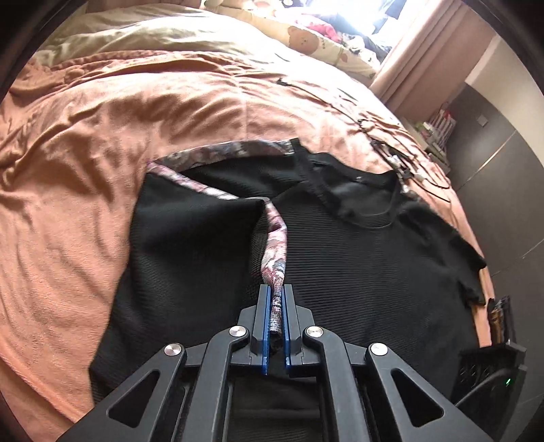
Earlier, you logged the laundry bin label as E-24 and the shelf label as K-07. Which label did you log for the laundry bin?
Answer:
I logged the laundry bin label as E-24.
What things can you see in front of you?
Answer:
Black garment with patterned trim, peach sheet, dark cable, curtain, gripper fingers
Please report the distance between the lens and the black shirt seen at (x=357, y=272). I need it in meters. Digits only.
Answer:
0.204
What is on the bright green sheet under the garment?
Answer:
The sheet is peach-orange, not green.
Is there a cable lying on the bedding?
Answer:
Yes, a dark cable is lying on the bedding.
distance from camera to the spot at (x=390, y=152), in meters? Digits only.
Answer:
0.401
Which one is more distant from the lens: the spot at (x=372, y=139) or the spot at (x=421, y=344)?
Answer:
spot at (x=372, y=139)
Would you say the spot at (x=94, y=253) or the spot at (x=437, y=172) is farther from the camera?
Answer:
spot at (x=437, y=172)
